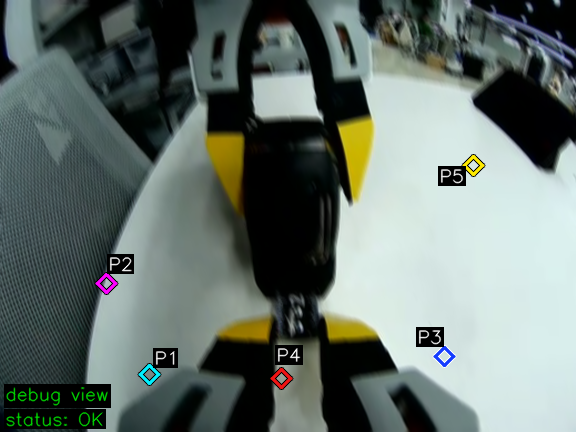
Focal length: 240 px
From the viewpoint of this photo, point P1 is 10.6 cm away.
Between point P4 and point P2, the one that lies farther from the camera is point P2.
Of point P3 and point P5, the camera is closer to point P3.
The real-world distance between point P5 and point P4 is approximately 29.4 cm.
